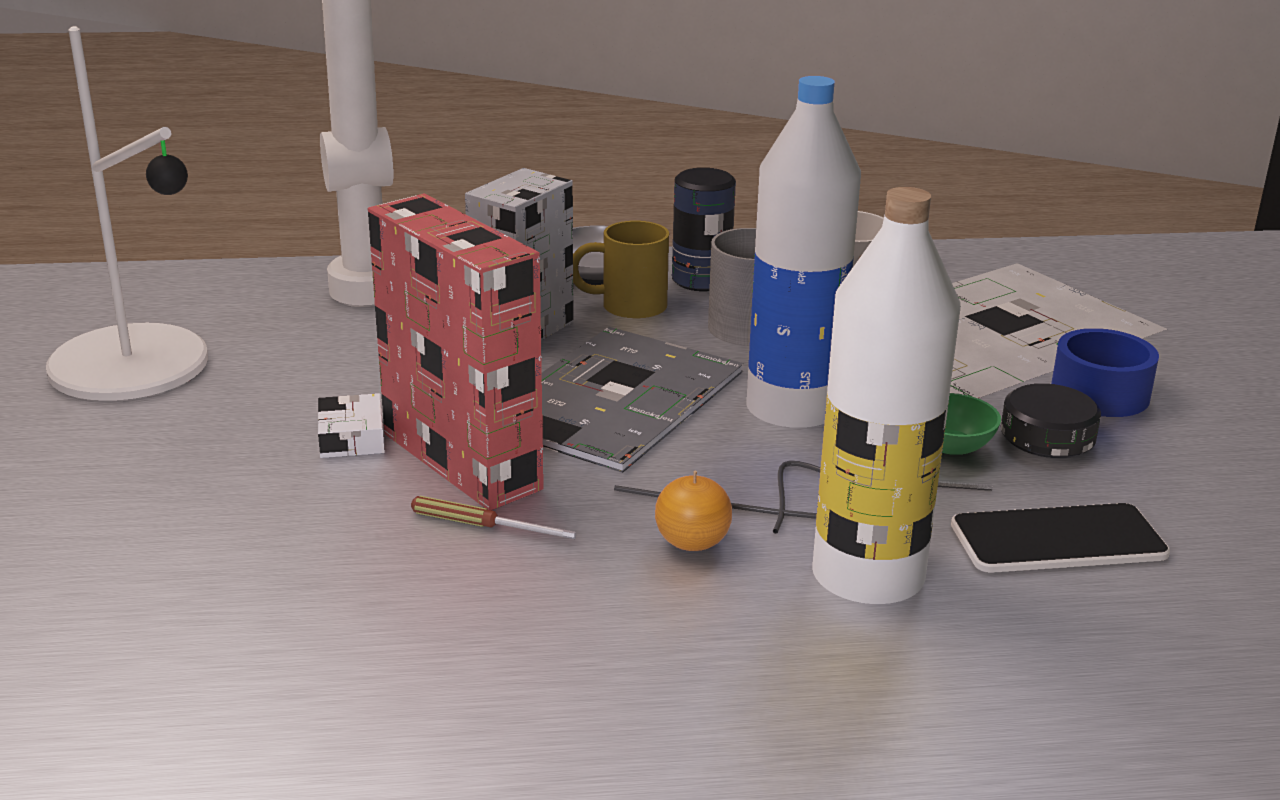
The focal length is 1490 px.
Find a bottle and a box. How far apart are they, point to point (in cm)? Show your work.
Bottle: pixel (886, 410), depth ≈ 105.0 cm
Box: pixel (459, 347), depth ≈ 119.0 cm
Difference in the image plane ≈ 32.1 cm
Depth difference = 119.0 - 105.0 = 14.0 cm
Straight-line distance = sqrt(difference in the image plane^2 + depth difference^2) = sqrt(32.1^2 + 14.0^2) = 35.0 cm
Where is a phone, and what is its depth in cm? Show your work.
Location: (1058, 537)
Edges: (962, 543), (1155, 531)
Span in the image = sqrt((1155 - 962)^2 + (543 - 531)^2) = 193 px
Physical span ≈ 16.2 cm
Distance from the camera = focal length * physical span / span in the image = 1490 * 16.2 / 193 = 125.1 cm
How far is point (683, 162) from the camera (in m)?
4.429
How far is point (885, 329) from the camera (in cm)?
102.2
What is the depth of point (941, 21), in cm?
447.8
